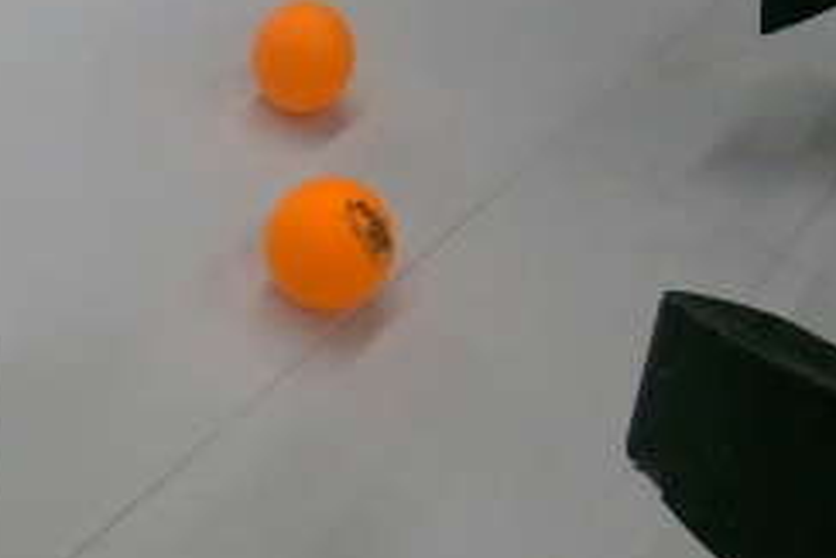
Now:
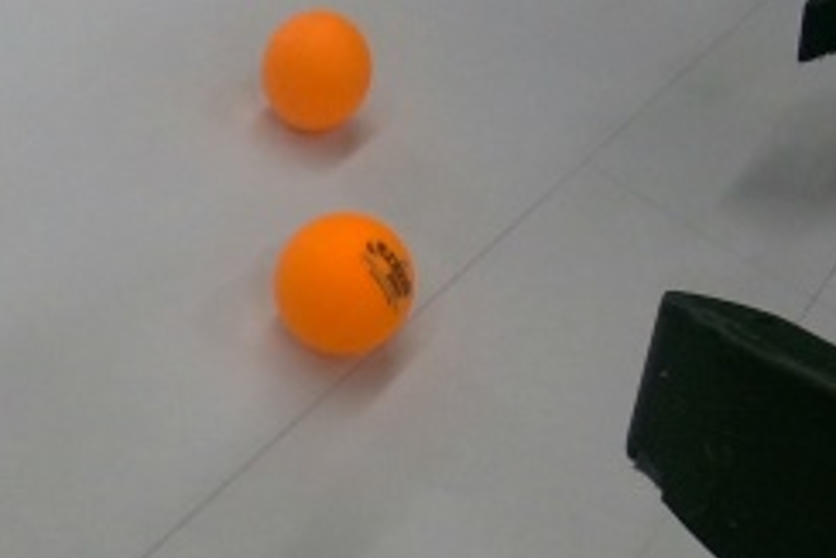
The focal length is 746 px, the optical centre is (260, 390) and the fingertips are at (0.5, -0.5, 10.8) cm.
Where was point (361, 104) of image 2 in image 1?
[346, 87]
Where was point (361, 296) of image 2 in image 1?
[345, 252]
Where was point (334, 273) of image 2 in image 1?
[318, 232]
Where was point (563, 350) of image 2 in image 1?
[542, 307]
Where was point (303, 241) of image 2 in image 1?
[289, 205]
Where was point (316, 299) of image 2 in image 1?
[303, 258]
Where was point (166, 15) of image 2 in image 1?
[161, 15]
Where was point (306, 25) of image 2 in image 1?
[291, 16]
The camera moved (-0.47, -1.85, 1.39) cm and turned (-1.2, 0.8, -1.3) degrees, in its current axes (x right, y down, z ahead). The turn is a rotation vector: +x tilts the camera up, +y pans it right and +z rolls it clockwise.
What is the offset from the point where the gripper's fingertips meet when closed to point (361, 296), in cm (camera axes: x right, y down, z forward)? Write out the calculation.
Match in image 1: (345, 252)
Lens distortion: small
Corrected for the turn = (345, 252) rotated by (1.2, -0.8, 1.3) degrees = (338, 238)
Shift in y = 238 − 296 = -58 px
Pixels from centre = 238 − 390 = -152 px
Depth = (focal length × move down − pixels from centre × move ahead) / shift = (746 × (-1.85) − (-152) × 1.39) / (-58) = (-1380.1 − (-211.28)) / (-58) = -1168.82 / (-58) = 20.2 cm
Right of the camera = (x − centre x) × depth / focal length = (361 − 260) × 20.2 / 746 = 2.7 cm
Down from the camera = (y − centre y) × depth / focal length = (296 − 390) × 20.2 / 746 = -2.5 cm
Offset = (right, down, depth) − fingertips = (2.7, -2.5, 20.2) − (0.5, -0.5, 10.8) = (2.2, -2.0, 9.4) cm
Is that point where the fingertips would close? no
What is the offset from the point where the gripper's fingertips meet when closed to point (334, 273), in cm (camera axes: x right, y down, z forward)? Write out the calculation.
Match in image 1: (318, 232)
Lens distortion: small
Corrected for the turn = (318, 232) rotated by (1.2, -0.8, 1.3) degrees = (312, 217)
Shift in y = 217 − 273 = -56 px
Pixels from centre = 217 − 390 = -173 px
Depth = (focal length × move down − pixels from centre × move ahead) / shift = (746 × (-1.85) − (-173) × 1.39) / (-56) = (-1380.1 − (-240.47)) / (-56) = -1139.63 / (-56) = 20.4 cm
Right of the camera = (x − centre x) × depth / focal length = (334 − 260) × 20.4 / 746 = 2.0 cm
Down from the camera = (y − centre y) × depth / focal length = (273 − 390) × 20.4 / 746 = -3.2 cm
Offset = (right, down, depth) − fingertips = (2.0, -3.2, 20.4) − (0.5, -0.5, 10.8) = (1.5, -2.7, 9.6) cm
Is that point where the fingertips would close? no
